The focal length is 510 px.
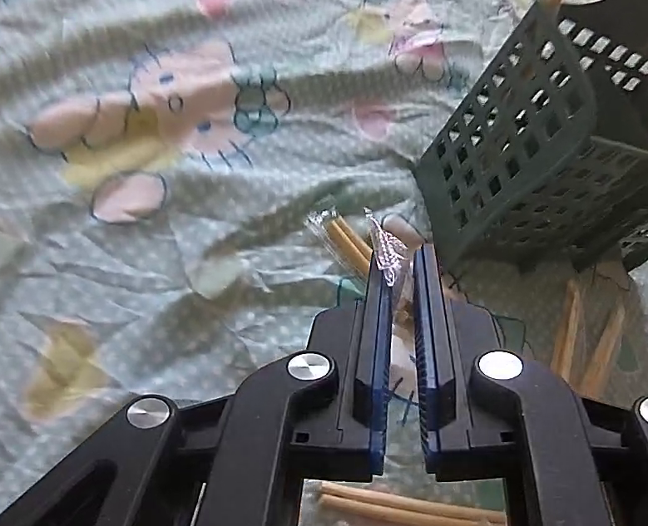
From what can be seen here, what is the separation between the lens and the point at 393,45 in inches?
12.58

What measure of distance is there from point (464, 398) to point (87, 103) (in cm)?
20.7

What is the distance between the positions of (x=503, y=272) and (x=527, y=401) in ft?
0.677

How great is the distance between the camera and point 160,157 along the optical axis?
0.216 meters

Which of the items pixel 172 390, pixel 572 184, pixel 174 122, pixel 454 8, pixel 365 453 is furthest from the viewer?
pixel 454 8

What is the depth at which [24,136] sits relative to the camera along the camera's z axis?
19.2 centimetres

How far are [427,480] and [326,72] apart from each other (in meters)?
0.215

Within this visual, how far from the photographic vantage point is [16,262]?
6.78 inches

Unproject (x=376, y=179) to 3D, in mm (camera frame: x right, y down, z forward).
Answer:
(27, -43, 260)

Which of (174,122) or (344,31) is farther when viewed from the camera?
(344,31)

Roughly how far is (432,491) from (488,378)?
0.467ft

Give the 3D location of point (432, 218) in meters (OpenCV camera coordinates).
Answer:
(0.056, -0.023, 0.264)

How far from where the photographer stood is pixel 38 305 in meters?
0.170

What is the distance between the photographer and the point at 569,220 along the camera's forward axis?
235mm

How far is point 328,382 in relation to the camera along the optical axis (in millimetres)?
83

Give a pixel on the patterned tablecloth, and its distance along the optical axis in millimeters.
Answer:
(105,17), 234 millimeters

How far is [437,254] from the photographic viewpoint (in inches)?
10.17

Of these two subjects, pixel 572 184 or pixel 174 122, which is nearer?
pixel 572 184
